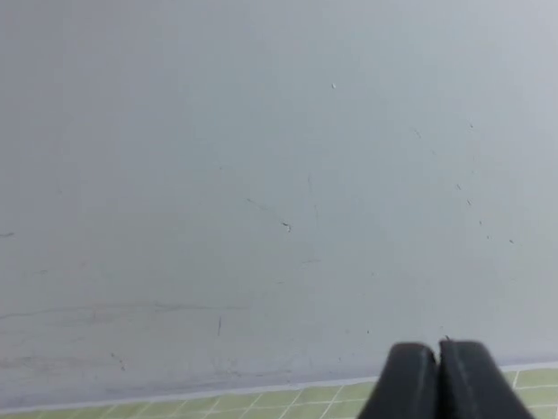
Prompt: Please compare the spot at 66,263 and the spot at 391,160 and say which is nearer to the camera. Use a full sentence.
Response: The nearer to the camera, of the spot at 66,263 and the spot at 391,160, is the spot at 391,160.

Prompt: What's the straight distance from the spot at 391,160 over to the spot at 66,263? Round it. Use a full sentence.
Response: A string stretched from the spot at 391,160 to the spot at 66,263 would measure 42 cm.

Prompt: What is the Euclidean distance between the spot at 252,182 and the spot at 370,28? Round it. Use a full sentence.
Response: From the spot at 252,182 to the spot at 370,28 it is 21 cm.

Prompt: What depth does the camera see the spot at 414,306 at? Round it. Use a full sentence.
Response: Measured from the camera, the spot at 414,306 is 84 cm away.

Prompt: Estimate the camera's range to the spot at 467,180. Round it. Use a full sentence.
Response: Looking through the camera, the spot at 467,180 is about 78 cm away.

